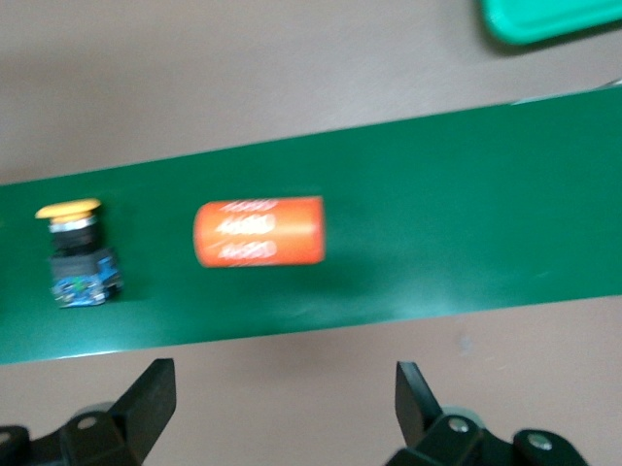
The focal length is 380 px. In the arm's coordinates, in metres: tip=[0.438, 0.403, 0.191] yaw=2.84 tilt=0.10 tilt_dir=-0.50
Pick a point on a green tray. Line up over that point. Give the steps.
Green tray: pixel (478, 209)
Going straight down, the gripper lands at: (313, 296)
Error right in the picture ≈ 0.121 m
Error up in the picture ≈ 0.066 m
Picture right, in the arm's axes = (cos(yaw), sin(yaw)) = (cos(2.84), sin(2.84)) = (-0.955, 0.297)
Picture up, in the arm's axes = (-sin(yaw), cos(yaw)) = (-0.297, -0.955)
Move = error right × picture right + error up × picture up = 0.121 × (-0.955, 0.297) + 0.066 × (-0.297, -0.955) = (-0.135, -0.027) m
New position = tip + move = (0.438, 0.403) + (-0.135, -0.027) = (0.303, 0.376) m
Distance to move = √((-0.135)² + (-0.027)²) = 0.138 m
Lined up before moving (within 0.02 m)? 0.138 ≥ 0.02, so no
